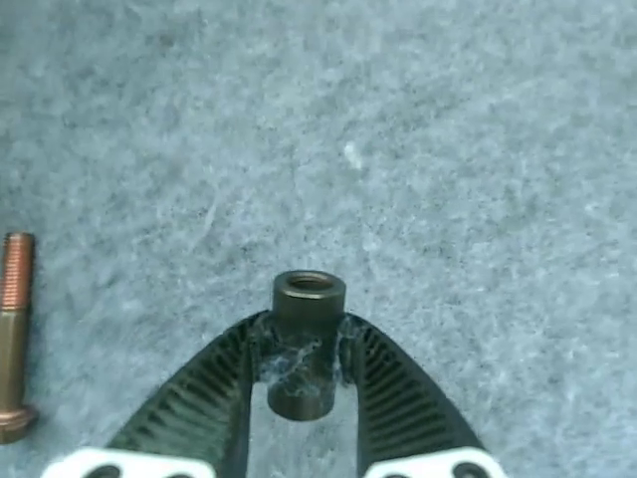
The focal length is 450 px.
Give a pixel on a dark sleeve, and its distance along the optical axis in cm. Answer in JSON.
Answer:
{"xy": [310, 300], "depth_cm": 10.5}

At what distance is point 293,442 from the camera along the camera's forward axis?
158 mm

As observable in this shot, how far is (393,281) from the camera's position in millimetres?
152

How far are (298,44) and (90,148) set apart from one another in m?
0.086

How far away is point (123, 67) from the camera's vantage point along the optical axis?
0.538ft

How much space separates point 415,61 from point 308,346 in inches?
3.95

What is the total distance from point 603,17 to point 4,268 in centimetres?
22.2

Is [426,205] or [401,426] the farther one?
[426,205]

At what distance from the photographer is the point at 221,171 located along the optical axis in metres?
0.160

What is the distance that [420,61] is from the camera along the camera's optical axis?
14.9 cm

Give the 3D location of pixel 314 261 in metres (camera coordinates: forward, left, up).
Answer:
(0.156, 0.006, -0.008)

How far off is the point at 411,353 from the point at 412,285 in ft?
0.075

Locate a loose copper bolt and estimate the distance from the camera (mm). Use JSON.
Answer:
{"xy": [12, 330], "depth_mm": 164}

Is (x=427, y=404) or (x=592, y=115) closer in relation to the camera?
(x=427, y=404)

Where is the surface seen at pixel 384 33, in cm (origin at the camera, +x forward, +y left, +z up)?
(15.1, -1.8, 6.9)

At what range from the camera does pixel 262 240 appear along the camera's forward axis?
158 millimetres

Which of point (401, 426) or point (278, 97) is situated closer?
point (401, 426)

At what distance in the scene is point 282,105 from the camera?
15.6 cm

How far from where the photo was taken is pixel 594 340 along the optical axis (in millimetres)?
144
